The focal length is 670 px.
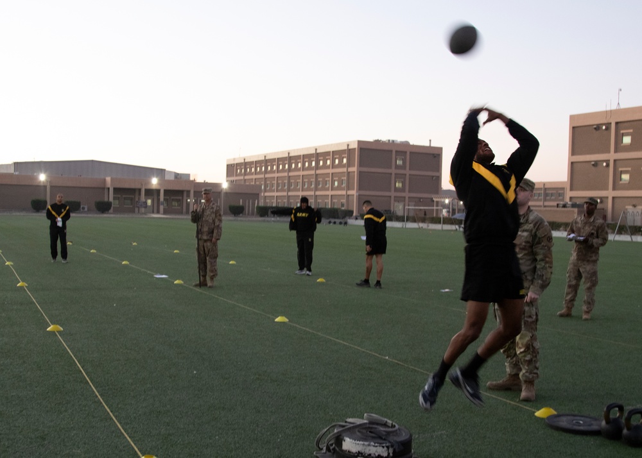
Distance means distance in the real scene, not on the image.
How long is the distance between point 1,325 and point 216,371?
3.99m

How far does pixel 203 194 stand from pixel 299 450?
954 cm

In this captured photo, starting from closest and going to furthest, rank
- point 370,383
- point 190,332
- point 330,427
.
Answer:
point 330,427 → point 370,383 → point 190,332

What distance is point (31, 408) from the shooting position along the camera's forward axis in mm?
5480

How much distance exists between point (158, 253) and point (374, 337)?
1541cm

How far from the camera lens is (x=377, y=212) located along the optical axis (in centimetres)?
1425

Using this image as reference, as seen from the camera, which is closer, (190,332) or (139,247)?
(190,332)

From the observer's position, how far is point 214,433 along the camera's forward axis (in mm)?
4953

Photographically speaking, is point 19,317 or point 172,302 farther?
point 172,302

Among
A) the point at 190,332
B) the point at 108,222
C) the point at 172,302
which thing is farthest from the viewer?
the point at 108,222

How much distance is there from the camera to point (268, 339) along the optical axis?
8.42 m

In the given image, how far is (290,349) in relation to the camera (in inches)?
310

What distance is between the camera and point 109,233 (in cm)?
3603

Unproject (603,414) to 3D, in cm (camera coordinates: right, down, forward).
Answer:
(216, 142, 511)

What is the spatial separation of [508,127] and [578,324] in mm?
6043

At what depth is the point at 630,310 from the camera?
11.7 metres

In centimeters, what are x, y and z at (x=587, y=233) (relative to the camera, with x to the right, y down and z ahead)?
(428, 7, 1077)

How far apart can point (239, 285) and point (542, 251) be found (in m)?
8.92

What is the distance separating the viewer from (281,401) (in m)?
5.77

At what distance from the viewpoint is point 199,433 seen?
16.2 feet

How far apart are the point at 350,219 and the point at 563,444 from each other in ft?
240

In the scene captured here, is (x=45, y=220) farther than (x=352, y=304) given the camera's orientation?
Yes

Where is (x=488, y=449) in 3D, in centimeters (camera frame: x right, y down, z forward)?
(118, 156, 473)
